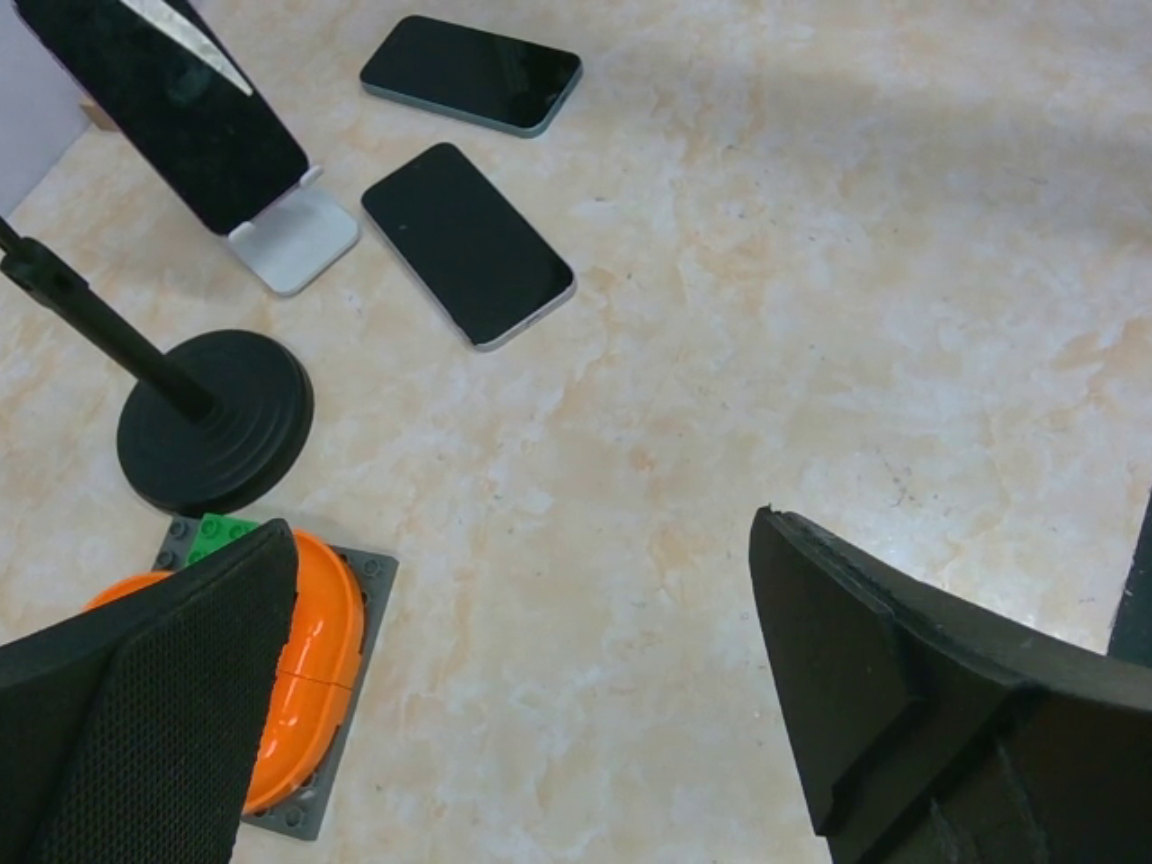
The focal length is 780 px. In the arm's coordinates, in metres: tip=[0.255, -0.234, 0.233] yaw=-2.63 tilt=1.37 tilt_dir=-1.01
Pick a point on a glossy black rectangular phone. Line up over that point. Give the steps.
Glossy black rectangular phone: pixel (141, 53)
Spot straight below the gripper: (641, 710)
Gap right in the image ≈ -0.220 m
Gap up in the image ≈ 0.304 m
Image right, in the arm's axes = (cos(yaw), sin(yaw)) = (cos(-2.63), sin(-2.63)) = (-0.872, -0.490)
Image up, in the arm's axes = (-sin(yaw), cos(yaw)) = (0.490, -0.872)
Move = gap right · image right + gap up · image up = -0.220 · (-0.872, -0.490) + 0.304 · (0.490, -0.872) = (0.341, -0.157) m
Goal = tip + move = (0.255, -0.234) + (0.341, -0.157) = (0.596, -0.391) m
Distance to move = √(0.341² + (-0.157)²) = 0.375 m
Lined up before moving (within 0.02 m)? 0.375 ≥ 0.02, so no
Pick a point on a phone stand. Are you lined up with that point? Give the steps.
Phone stand: pixel (215, 418)
Spot straight below the gripper: (641, 710)
Gap right in the image ≈ -0.217 m
Gap up in the image ≈ 0.153 m
Image right, in the arm's axes = (cos(yaw), sin(yaw)) = (cos(-2.63), sin(-2.63)) = (-0.872, -0.490)
Image up, in the arm's axes = (-sin(yaw), cos(yaw)) = (0.490, -0.872)
Move = gap right · image right + gap up · image up = -0.217 · (-0.872, -0.490) + 0.153 · (0.490, -0.872) = (0.264, -0.027) m
Goal = tip + move = (0.255, -0.234) + (0.264, -0.027) = (0.519, -0.261) m
Distance to move = √(0.264² + (-0.027)²) = 0.265 m
Lined up (within 0.02 m)? 0.265 ≥ 0.02, so no
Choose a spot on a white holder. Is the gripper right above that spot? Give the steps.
White holder: pixel (299, 234)
Spot straight below the gripper: (641, 710)
Gap right in the image ≈ -0.191 m
Gap up in the image ≈ 0.284 m
Image right, in the arm's axes = (cos(yaw), sin(yaw)) = (cos(-2.63), sin(-2.63)) = (-0.872, -0.490)
Image up, in the arm's axes = (-sin(yaw), cos(yaw)) = (0.490, -0.872)
Move = gap right · image right + gap up · image up = -0.191 · (-0.872, -0.490) + 0.284 · (0.490, -0.872) = (0.306, -0.154) m
Goal = tip + move = (0.255, -0.234) + (0.306, -0.154) = (0.561, -0.388) m
Distance to move = √(0.306² + (-0.154)²) = 0.343 m
Lined up (within 0.02 m)? 0.343 ≥ 0.02, so no
